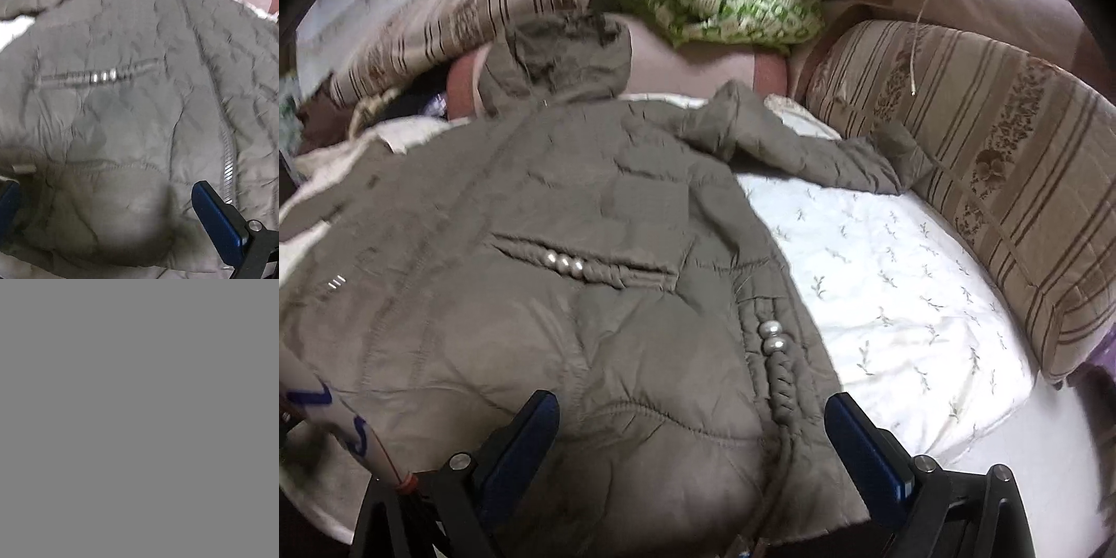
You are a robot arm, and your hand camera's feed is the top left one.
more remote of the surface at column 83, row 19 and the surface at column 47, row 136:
the surface at column 83, row 19
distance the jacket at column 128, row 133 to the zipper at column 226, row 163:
8.4 centimetres
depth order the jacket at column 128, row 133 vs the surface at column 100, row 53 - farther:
the surface at column 100, row 53
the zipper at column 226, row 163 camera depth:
15.4 centimetres
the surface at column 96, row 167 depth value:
14.3 centimetres
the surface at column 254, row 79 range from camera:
22.1 centimetres
